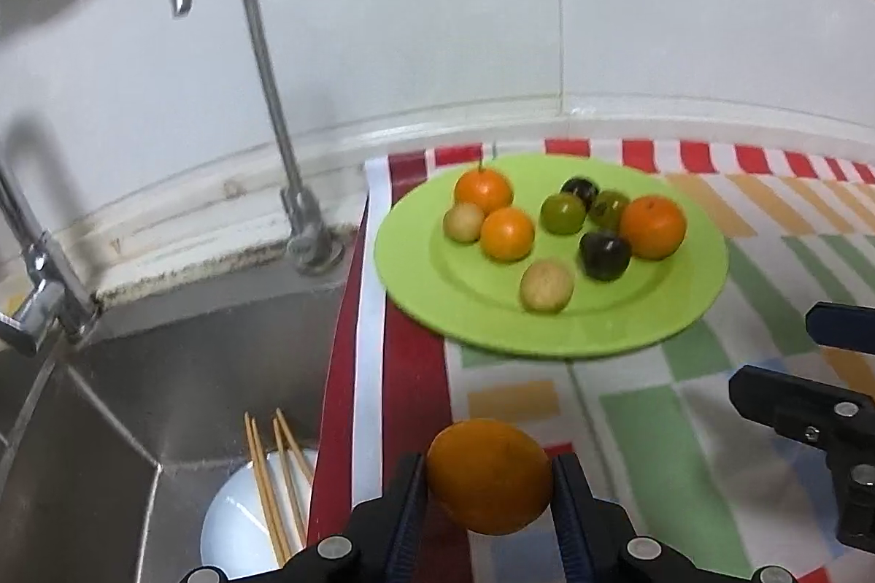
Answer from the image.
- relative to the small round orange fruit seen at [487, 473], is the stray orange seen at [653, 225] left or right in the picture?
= right
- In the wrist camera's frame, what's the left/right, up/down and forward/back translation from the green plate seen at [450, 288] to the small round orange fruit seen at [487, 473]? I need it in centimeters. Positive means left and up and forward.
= (-2.0, -6.4, -13.2)
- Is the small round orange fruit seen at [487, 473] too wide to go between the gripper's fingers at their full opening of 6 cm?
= No
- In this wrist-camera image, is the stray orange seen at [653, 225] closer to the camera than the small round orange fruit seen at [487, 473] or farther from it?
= farther
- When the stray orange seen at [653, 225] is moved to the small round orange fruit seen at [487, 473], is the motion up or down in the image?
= down
